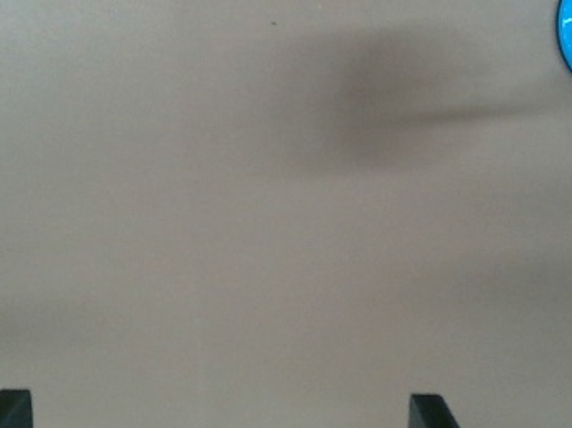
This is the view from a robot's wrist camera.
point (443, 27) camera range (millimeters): 538
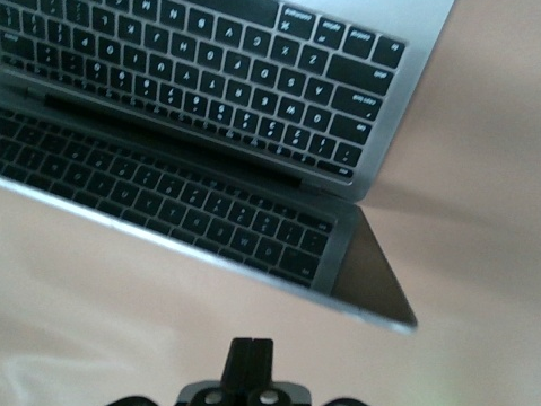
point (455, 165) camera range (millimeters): 303
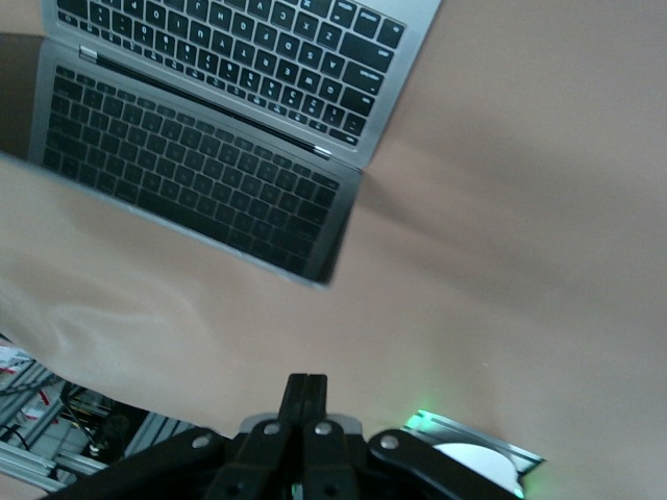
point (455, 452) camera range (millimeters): 554
